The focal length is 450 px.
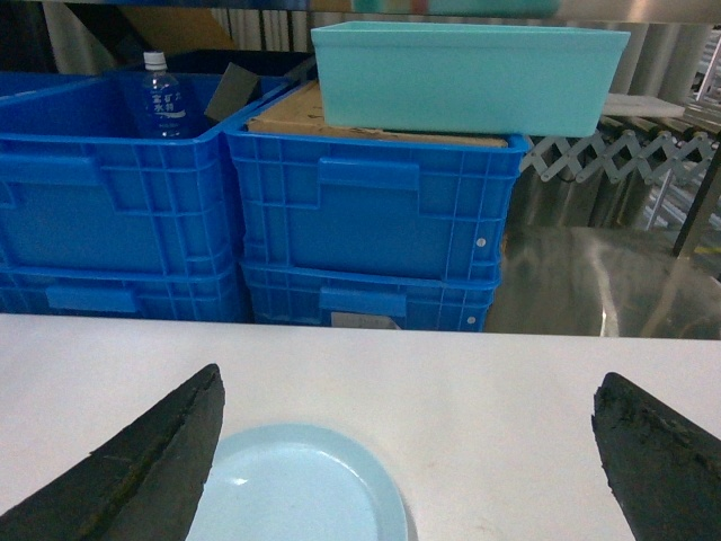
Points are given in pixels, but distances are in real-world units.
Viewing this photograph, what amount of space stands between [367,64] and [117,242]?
334 mm

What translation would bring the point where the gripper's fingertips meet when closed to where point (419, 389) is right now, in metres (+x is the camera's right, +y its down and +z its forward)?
(0.043, 0.086, 0.349)

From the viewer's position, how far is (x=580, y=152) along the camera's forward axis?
45.43 inches

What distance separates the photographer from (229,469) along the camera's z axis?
1.178 feet

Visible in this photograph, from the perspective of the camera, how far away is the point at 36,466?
364mm

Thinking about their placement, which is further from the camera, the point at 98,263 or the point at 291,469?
the point at 98,263

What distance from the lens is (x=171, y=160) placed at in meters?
0.44

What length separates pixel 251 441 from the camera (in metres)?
0.38

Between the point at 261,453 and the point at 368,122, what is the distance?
1.178ft

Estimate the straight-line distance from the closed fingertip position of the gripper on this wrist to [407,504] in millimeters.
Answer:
283

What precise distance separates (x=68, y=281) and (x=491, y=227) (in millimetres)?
491

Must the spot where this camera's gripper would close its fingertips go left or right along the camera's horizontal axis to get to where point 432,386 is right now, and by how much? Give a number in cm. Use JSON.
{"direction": "right", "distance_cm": 5.6}

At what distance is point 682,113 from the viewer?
49.29 inches

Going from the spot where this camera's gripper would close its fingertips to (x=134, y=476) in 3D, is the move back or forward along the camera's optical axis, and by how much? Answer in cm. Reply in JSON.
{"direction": "back", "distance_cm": 3.4}

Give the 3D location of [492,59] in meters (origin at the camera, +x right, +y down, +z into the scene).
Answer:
(0.128, -0.225, 0.458)

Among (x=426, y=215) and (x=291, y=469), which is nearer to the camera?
(x=291, y=469)

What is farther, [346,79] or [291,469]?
[346,79]

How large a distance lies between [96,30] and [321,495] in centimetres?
137.6

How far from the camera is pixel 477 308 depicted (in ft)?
1.82

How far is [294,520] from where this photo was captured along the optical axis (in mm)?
325

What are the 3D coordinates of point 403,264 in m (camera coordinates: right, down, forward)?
(0.043, -0.018, 0.532)

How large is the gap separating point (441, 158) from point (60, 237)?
42.2 cm

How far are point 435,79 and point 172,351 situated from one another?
1.319 feet

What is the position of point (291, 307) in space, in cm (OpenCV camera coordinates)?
(-9.6, 3.4, 57.0)

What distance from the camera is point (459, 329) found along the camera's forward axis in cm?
56.7
